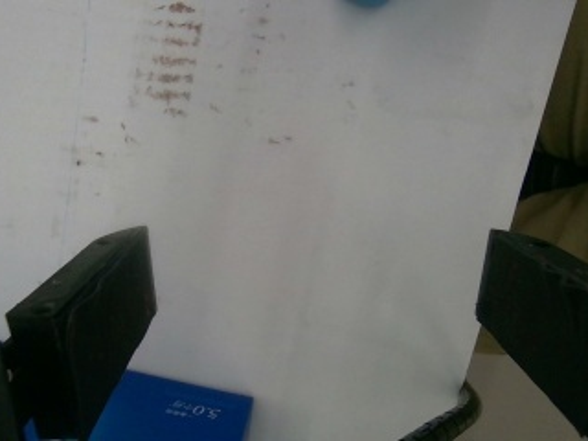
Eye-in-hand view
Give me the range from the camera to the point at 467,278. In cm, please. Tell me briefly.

Depth: 26.9 cm.

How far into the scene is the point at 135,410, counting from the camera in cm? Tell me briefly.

Approximately 25.2 cm.

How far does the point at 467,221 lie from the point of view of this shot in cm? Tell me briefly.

About 26.4 cm.

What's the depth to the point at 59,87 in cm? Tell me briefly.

26.4 cm.

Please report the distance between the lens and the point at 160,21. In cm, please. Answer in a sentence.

I'd estimate 25.6 cm.

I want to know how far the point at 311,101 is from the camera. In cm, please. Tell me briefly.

About 25.8 cm from the camera.

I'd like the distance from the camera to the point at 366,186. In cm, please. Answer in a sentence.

It's roughly 26.4 cm from the lens.

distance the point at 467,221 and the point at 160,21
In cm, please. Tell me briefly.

Around 23.9 cm.

